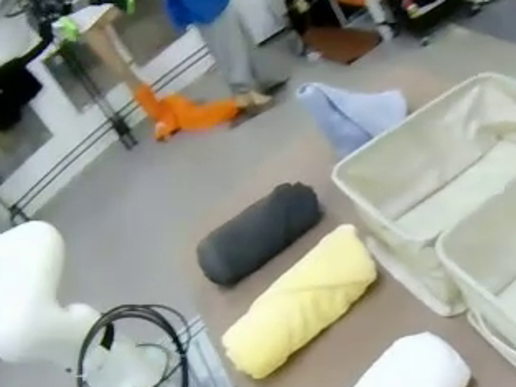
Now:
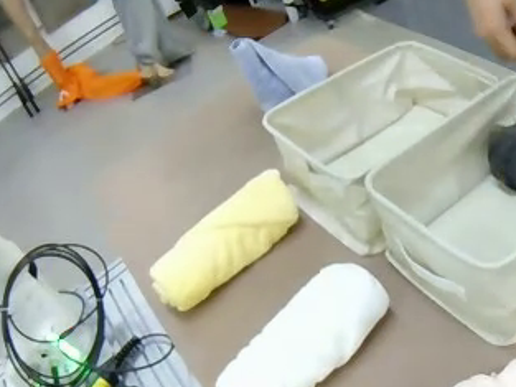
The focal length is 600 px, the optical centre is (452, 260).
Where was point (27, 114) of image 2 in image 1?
[124, 147]
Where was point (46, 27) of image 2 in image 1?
[137, 61]
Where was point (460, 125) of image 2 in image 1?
out of view
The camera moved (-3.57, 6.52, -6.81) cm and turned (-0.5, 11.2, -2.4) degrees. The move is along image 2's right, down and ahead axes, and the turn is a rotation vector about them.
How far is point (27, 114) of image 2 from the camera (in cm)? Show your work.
Match in image 1: (124, 147)
Lens distortion: too large to triangulate
Estimated depth ~ 322.5 cm
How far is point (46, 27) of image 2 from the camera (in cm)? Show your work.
Match in image 1: (137, 61)
Lens distortion: too large to triangulate
Estimated depth ~ 326.6 cm
